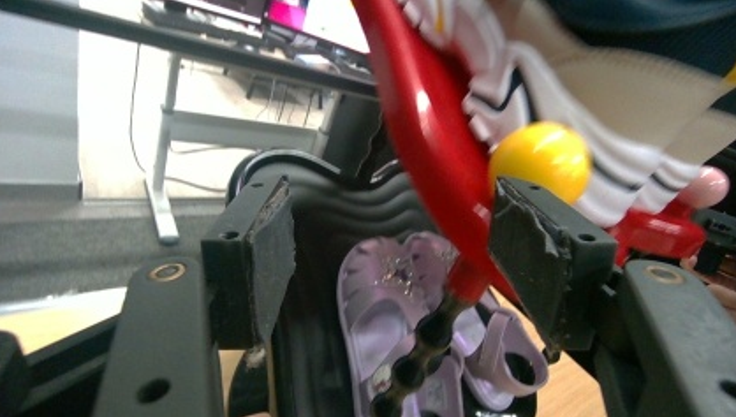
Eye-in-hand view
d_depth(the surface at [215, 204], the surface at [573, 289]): 67.1 inches
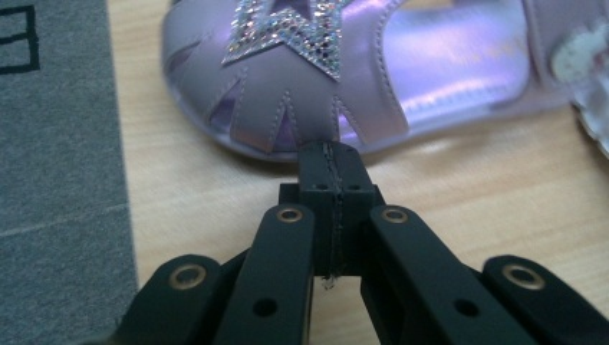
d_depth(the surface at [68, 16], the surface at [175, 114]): 27.6 inches
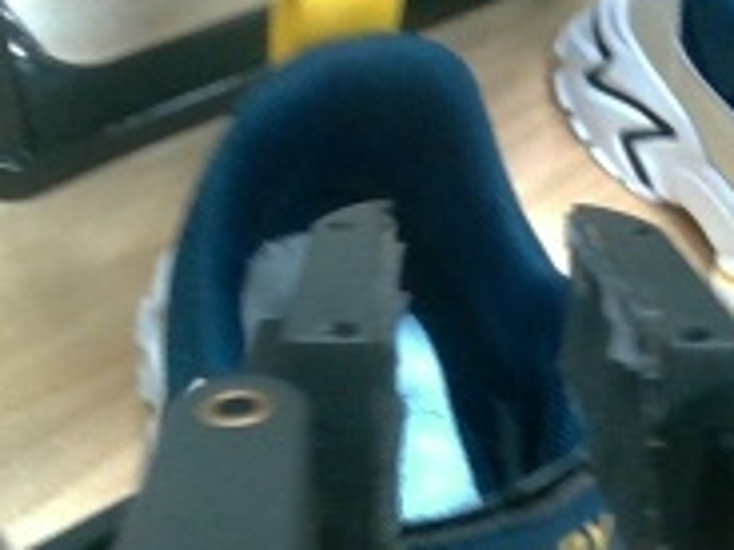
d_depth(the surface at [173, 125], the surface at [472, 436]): 4.0 inches
